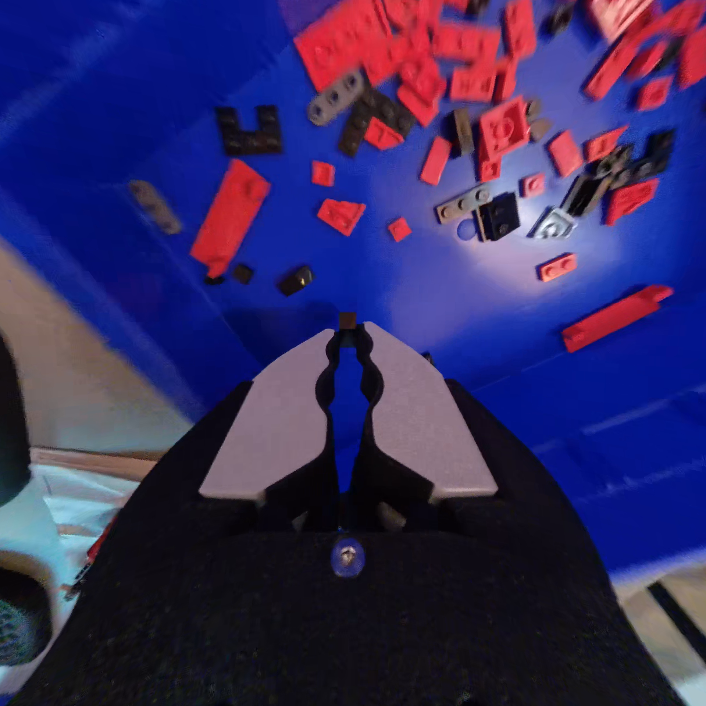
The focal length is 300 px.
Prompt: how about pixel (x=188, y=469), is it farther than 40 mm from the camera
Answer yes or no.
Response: Yes.

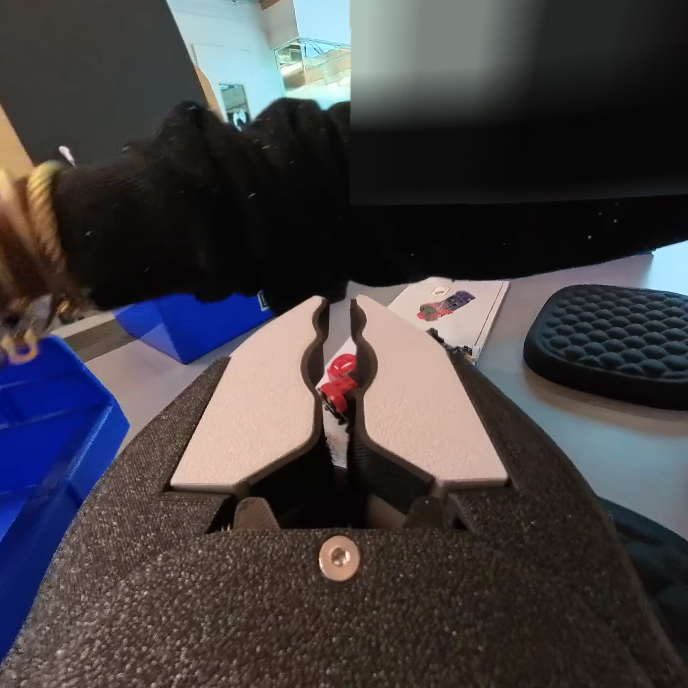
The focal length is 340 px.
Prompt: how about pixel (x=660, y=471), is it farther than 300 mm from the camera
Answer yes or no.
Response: No.

